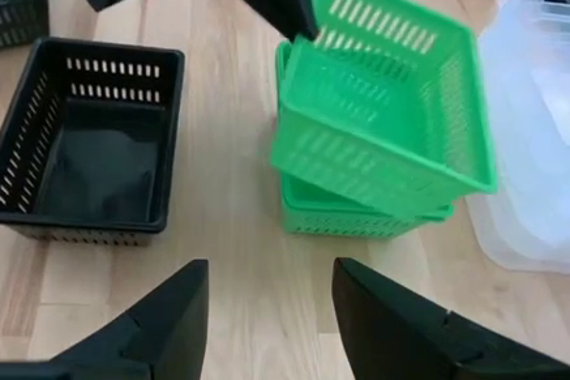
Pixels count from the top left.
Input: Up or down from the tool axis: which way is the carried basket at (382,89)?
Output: Up
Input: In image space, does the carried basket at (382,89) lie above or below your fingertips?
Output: Above
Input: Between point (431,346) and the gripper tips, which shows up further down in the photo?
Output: Point (431,346)
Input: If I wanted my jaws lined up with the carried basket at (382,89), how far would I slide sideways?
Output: Right: 9.4 centimeters
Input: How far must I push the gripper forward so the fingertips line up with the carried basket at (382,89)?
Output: 20.7 centimeters
